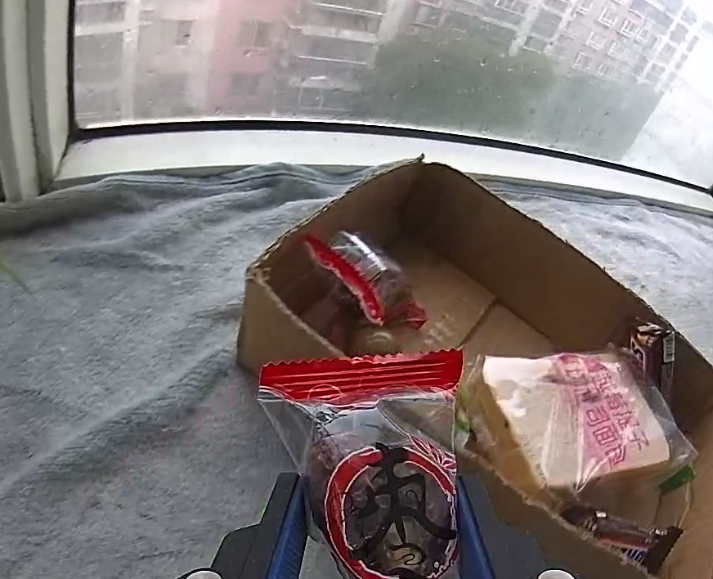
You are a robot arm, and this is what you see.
### Give me the depth of the cardboard box seen at (x=275, y=314). Answer in a sentence.
The estimated depth of the cardboard box seen at (x=275, y=314) from the camera is 0.195 m.

### What is the distance between the camera and pixel (x=558, y=527)? Tell me briefly.
The z-distance from the camera to pixel (x=558, y=527) is 0.160 m.

### Checking: how far is pixel (x=221, y=291) from my camera right now? Answer in a sentence.
In this image, the depth of pixel (x=221, y=291) is roughly 0.270 m.

### What distance separates pixel (x=260, y=469) from the camera? Tell me briefly.
The camera sees pixel (x=260, y=469) at a depth of 0.208 m.

### Estimate how far from the lens pixel (x=15, y=457) is. Answer in a sentence.
From the viewpoint of this photo, pixel (x=15, y=457) is 0.176 m away.

### Depth check: is pixel (x=258, y=99) in front of pixel (x=37, y=448) from the camera's point of view? (yes/no)
No.

### How far does pixel (x=137, y=519) lie from the point of view of this shot? Tell me briefly.
The camera is separated from pixel (x=137, y=519) by 0.177 m.

### Please give distance of the cardboard box seen at (x=275, y=314) from pixel (x=221, y=291). Answer in a sentence.
The direct distance between the cardboard box seen at (x=275, y=314) and pixel (x=221, y=291) works out to 0.086 m.

